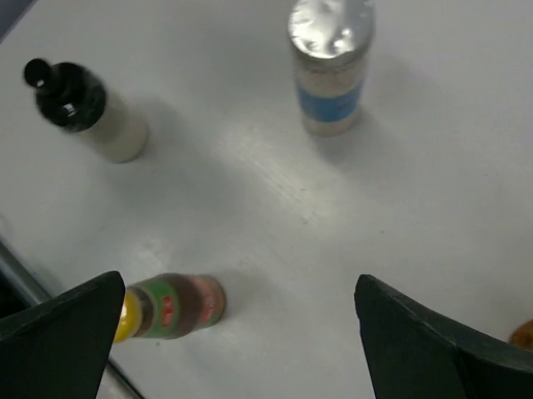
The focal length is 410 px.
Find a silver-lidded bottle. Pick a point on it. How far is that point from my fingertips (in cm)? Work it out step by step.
Where the fingertips would meet: at (237, 282), depth ≈ 14.9 cm
Silver-lidded bottle: at (330, 57), depth ≈ 26.3 cm
Ahead = object depth − fingertip depth = 26.3 − 14.9 = 11.4 cm
Right of the fingertips ≈ 5.6 cm
Down from the fingertips ≈ -13.2 cm
Straight-line distance = √(ahead² + right² + down²) = √(11.4² + 5.6² + (-13.2)²) = 18.3 cm
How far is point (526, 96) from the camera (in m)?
0.376
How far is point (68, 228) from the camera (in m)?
0.448
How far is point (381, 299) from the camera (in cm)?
12.0
